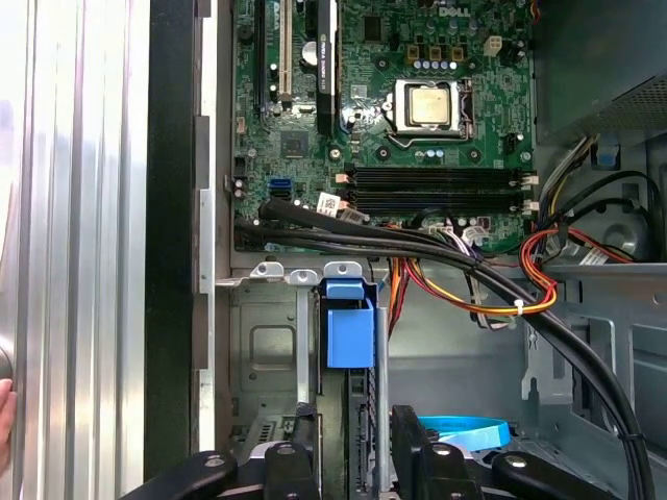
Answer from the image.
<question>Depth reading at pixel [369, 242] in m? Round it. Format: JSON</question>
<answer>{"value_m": 0.26}</answer>
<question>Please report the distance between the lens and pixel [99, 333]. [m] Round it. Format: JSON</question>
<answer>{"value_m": 0.33}</answer>
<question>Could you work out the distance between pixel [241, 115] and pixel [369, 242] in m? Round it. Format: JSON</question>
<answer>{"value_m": 0.16}</answer>
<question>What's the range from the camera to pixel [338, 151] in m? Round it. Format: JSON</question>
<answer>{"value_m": 0.33}</answer>
